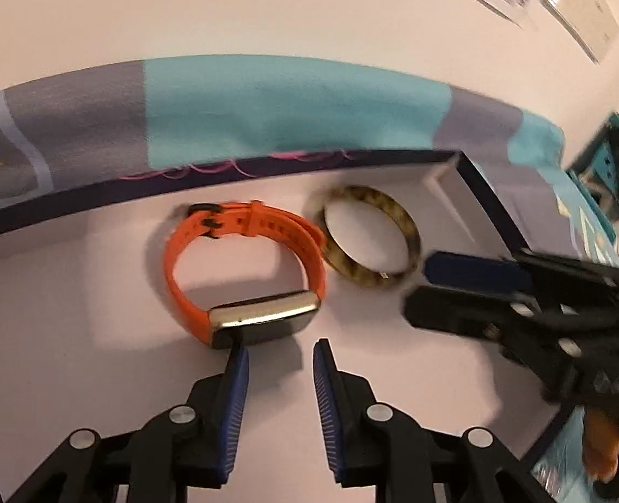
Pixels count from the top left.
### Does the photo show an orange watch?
Yep.

